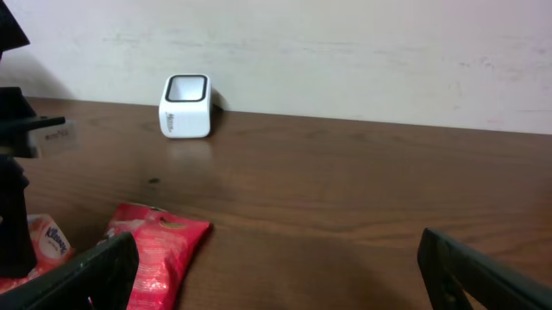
Would it be incorrect to say the white barcode scanner sits farther from the lens than the red packet at column 167, row 233?
1: yes 2: no
2
If the photo were rotated 360 degrees, which side would the white barcode scanner end up on, left or right?
1: right 2: left
2
Does reaching the white barcode scanner with the camera take a longer move than reaching the red packet at column 167, row 233?
1: yes 2: no
1
